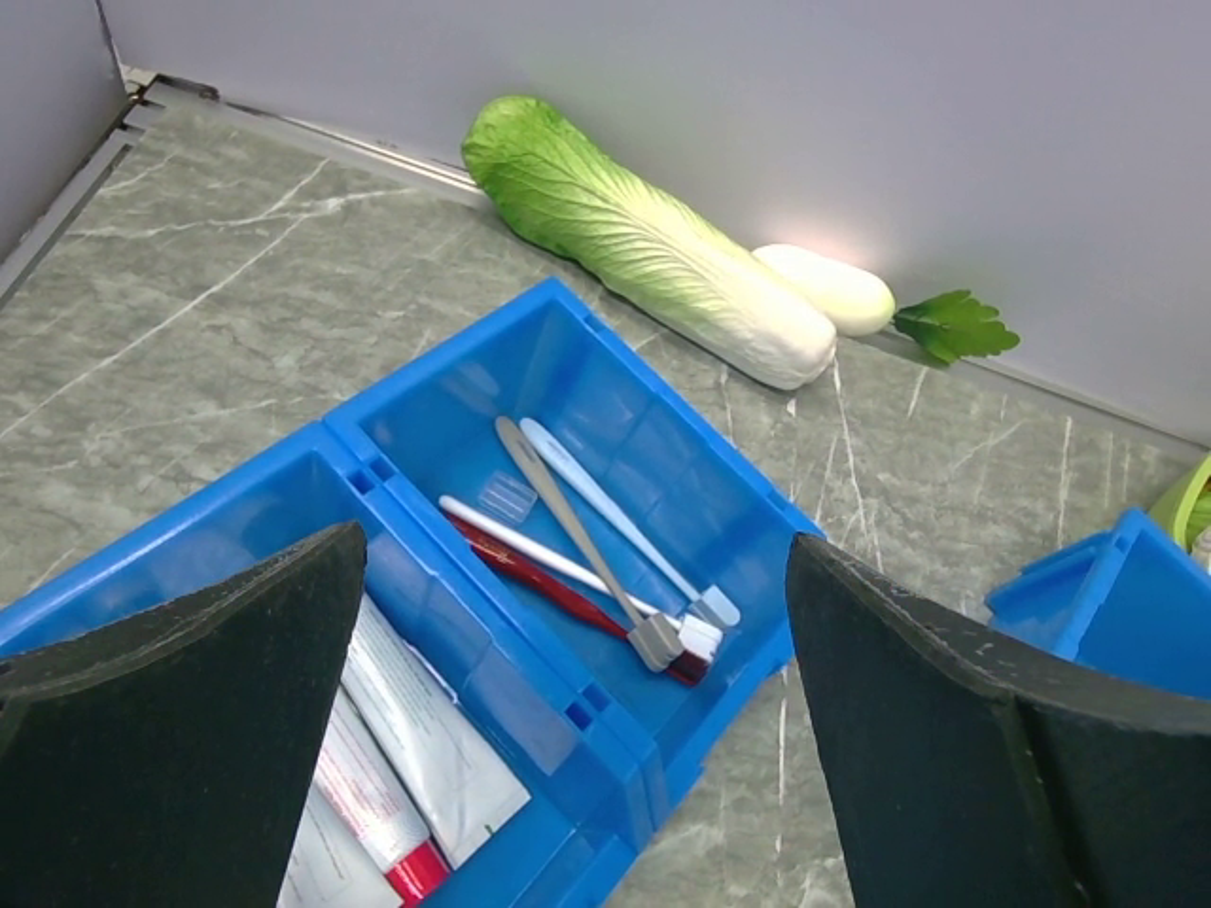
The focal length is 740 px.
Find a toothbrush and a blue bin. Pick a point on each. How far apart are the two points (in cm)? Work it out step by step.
Toothbrush: pixel (708, 604), depth ≈ 43.9 cm
Blue bin: pixel (544, 360), depth ≈ 43.6 cm
Difference in the image plane ≈ 17.4 cm
Depth difference = 43.9 - 43.6 = 0.3 cm
Distance = √(difference in the image plane² + depth difference²) = √(17.4² + 0.3²) = 17.4 cm
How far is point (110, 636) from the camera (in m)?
0.09
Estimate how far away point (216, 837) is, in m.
0.09
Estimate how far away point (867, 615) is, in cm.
10.2
